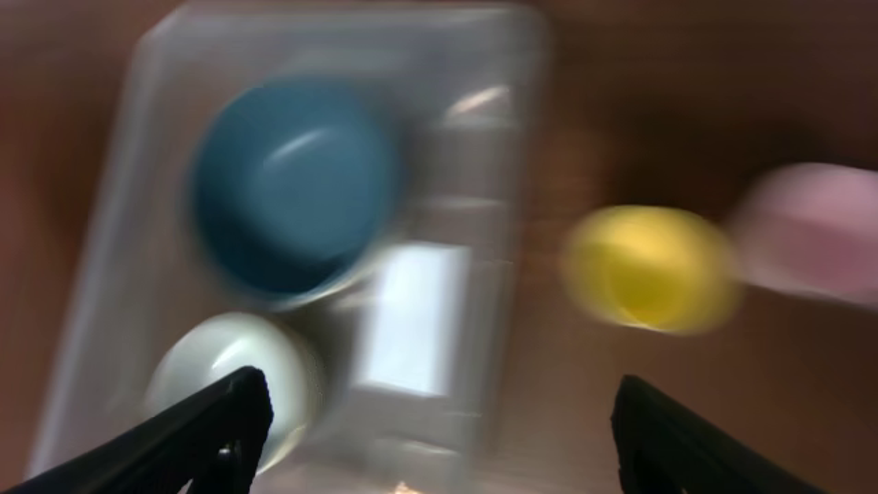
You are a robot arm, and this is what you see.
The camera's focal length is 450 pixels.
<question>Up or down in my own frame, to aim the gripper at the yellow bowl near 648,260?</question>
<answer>down</answer>
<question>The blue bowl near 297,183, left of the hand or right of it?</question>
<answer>left</answer>
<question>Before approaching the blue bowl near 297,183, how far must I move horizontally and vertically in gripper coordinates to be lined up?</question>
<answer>left 122 millimeters, then down 40 millimeters</answer>
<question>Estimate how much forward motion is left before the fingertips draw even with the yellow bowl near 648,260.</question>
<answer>179 millimeters</answer>
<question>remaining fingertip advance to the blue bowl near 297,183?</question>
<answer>301 millimeters</answer>
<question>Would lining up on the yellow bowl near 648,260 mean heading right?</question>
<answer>yes</answer>
